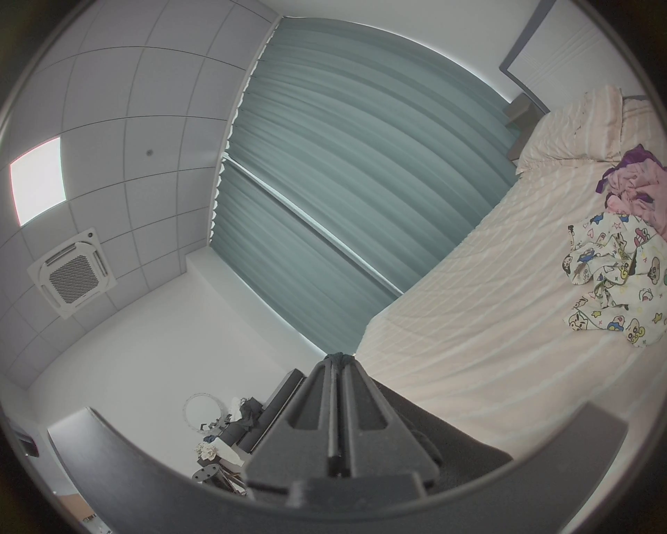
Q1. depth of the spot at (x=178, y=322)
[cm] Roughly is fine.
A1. 201 cm

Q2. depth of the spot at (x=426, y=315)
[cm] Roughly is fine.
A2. 79 cm

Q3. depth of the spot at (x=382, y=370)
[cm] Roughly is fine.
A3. 77 cm

